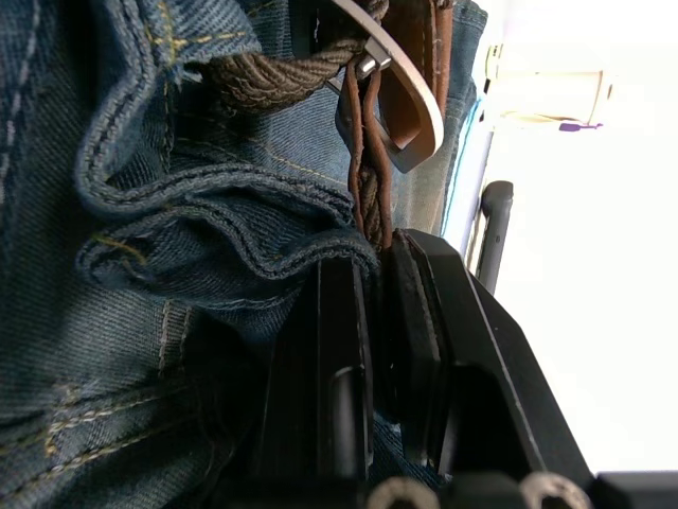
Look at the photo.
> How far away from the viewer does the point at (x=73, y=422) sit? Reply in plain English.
By my estimate, the point at (x=73, y=422) is 7.5 centimetres from the camera.
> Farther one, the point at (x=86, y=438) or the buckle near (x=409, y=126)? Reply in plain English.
Between the point at (x=86, y=438) and the buckle near (x=409, y=126), the one lying at greater depth is the buckle near (x=409, y=126).
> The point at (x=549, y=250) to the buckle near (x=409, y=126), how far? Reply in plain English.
The segment joining the point at (x=549, y=250) and the buckle near (x=409, y=126) has a length of 67.0 centimetres.
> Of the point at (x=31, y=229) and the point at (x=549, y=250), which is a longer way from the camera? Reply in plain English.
For the point at (x=31, y=229) versus the point at (x=549, y=250), the deeper object is the point at (x=549, y=250).
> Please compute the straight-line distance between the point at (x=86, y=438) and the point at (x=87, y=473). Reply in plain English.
The segment joining the point at (x=86, y=438) and the point at (x=87, y=473) has a length of 0.6 centimetres.
